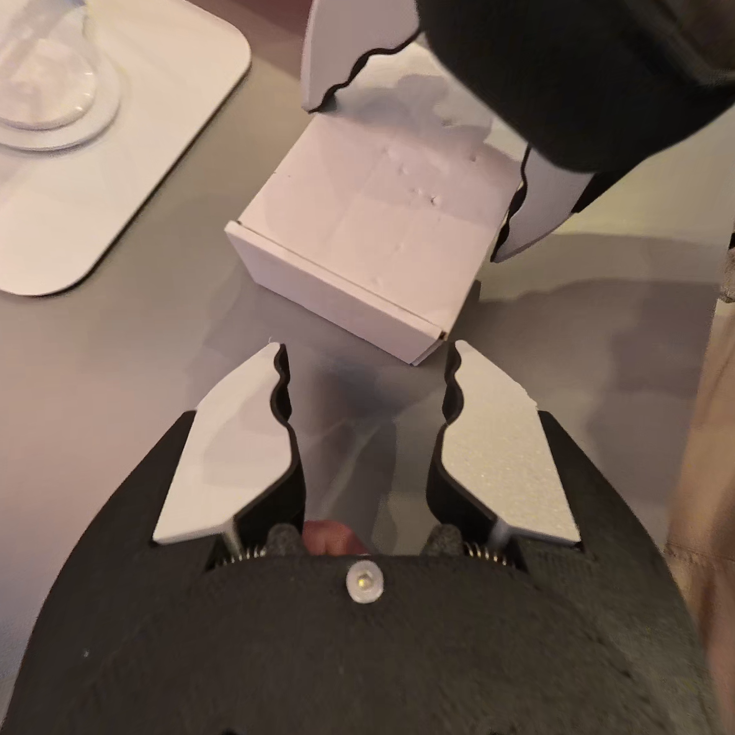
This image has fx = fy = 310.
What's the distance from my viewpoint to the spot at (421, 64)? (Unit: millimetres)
163
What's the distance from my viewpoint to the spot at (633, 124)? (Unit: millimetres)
50
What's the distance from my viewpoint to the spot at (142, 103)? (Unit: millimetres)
194
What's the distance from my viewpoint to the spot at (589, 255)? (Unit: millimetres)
219
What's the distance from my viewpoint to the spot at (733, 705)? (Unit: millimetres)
170
